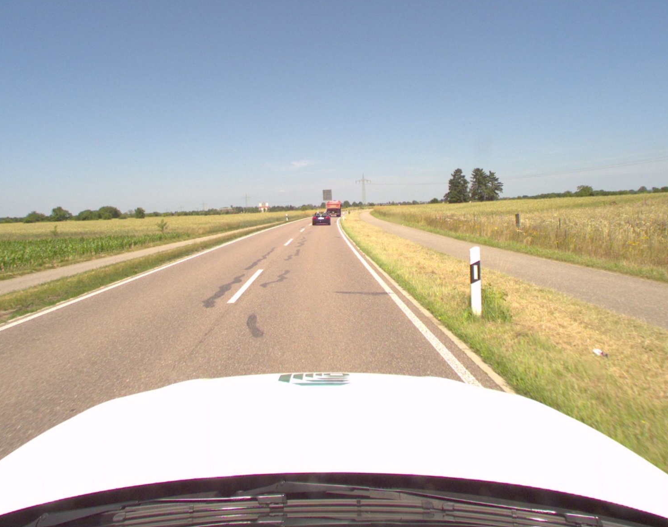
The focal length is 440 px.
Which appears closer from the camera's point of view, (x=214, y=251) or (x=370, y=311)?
(x=370, y=311)

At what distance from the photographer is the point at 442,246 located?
20804mm

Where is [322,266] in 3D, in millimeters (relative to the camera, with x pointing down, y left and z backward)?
(55, 366, -11887)

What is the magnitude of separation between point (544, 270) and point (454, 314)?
7309mm

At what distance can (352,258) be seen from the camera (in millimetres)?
14037

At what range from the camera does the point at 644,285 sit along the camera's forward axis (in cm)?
987

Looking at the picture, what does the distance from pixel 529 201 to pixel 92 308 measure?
5925 centimetres

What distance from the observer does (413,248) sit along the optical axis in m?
17.9

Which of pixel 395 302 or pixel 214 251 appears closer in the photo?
pixel 395 302

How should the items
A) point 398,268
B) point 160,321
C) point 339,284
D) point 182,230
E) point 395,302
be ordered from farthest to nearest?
1. point 182,230
2. point 398,268
3. point 339,284
4. point 395,302
5. point 160,321

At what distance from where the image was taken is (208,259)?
13.9 m

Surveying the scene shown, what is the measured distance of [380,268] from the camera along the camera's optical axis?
453 inches

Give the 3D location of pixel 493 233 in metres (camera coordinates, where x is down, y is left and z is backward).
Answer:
(-1.62, -8.22, -23.26)

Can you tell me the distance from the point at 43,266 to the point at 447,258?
15235mm

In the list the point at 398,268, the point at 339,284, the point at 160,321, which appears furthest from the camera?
the point at 398,268

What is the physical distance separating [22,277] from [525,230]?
819 inches

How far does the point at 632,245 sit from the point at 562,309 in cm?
878

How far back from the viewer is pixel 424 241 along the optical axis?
23510 mm

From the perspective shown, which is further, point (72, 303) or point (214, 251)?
point (214, 251)

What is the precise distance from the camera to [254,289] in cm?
852

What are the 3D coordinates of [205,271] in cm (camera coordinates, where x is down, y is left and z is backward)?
(19, 332, -1111)

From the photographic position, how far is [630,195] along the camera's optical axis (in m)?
57.0

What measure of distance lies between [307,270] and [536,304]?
5495 mm
